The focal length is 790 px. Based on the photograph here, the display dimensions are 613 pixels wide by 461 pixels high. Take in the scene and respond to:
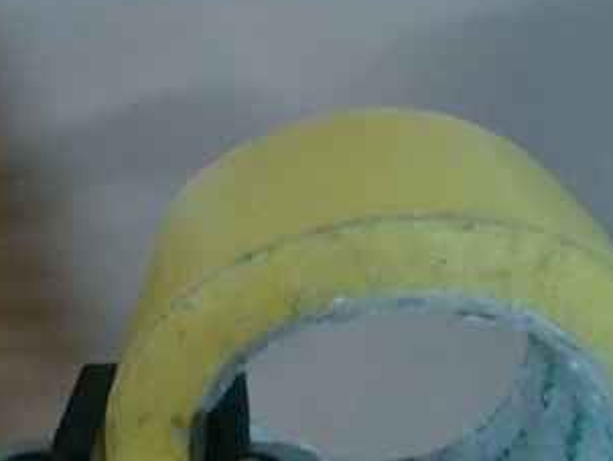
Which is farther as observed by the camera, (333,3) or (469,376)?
(469,376)

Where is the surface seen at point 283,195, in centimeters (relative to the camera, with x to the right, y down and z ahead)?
(-0.5, -0.6, 14.5)

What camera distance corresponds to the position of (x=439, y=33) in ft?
0.936

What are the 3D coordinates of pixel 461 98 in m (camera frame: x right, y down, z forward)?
(0.057, -0.049, 0.296)

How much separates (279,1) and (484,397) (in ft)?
0.612

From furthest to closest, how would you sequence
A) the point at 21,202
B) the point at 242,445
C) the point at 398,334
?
the point at 398,334, the point at 21,202, the point at 242,445

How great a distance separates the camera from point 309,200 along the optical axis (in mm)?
140

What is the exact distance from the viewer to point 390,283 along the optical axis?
0.132 metres

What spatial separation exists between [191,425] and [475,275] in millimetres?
56

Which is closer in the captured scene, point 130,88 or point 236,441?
point 236,441

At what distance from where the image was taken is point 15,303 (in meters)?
0.320

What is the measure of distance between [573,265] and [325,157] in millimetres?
48

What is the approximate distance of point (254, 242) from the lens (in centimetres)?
13.6

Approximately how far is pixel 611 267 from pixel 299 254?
0.157 feet

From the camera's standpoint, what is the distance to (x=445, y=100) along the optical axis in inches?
11.65

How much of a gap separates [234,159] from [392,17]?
0.444ft

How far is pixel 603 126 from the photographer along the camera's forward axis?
0.992 ft

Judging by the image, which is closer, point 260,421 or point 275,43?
point 275,43

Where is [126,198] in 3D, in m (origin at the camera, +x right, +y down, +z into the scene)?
(-0.071, -0.013, 0.305)

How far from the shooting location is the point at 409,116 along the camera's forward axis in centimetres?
16.5

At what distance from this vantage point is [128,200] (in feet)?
1.001

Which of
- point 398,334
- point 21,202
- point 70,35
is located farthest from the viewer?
point 398,334
